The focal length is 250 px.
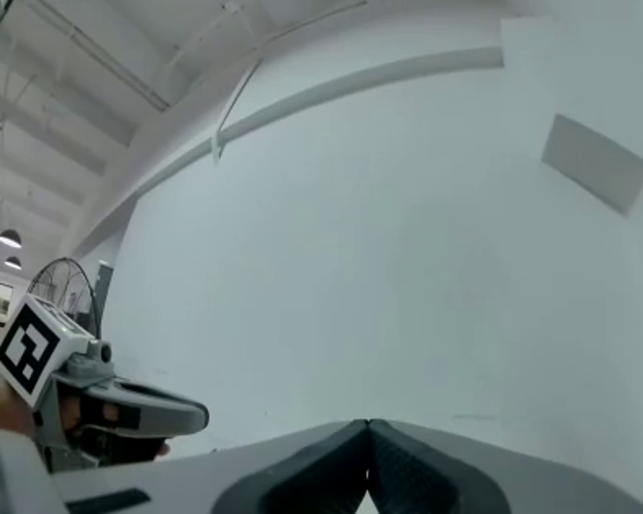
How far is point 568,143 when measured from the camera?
35.2 cm

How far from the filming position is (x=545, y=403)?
0.27 metres

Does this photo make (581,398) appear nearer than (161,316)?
Yes

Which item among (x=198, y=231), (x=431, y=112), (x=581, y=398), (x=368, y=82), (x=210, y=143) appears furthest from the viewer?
(x=210, y=143)

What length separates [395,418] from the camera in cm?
39.6

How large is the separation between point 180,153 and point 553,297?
71.49 inches

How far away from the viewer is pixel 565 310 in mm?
317

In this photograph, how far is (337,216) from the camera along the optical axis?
678 mm

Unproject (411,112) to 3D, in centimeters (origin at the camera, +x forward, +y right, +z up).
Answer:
(72.5, 26.6, 47.4)

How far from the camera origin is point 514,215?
1.454 feet

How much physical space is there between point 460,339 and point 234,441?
634mm

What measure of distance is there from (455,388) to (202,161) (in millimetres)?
1540

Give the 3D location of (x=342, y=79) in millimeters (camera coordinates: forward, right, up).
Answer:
(897, 57, 696)

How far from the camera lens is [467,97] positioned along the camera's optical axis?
0.65m

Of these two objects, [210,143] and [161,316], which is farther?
[210,143]

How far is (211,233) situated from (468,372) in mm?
969

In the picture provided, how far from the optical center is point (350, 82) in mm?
898

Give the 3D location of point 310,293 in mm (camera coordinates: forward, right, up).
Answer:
(619, -30, -91)

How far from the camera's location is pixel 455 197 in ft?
1.75

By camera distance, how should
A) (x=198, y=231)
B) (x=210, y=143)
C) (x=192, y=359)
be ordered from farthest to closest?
1. (x=210, y=143)
2. (x=198, y=231)
3. (x=192, y=359)

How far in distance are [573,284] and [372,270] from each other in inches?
16.98

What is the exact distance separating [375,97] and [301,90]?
32.1 centimetres
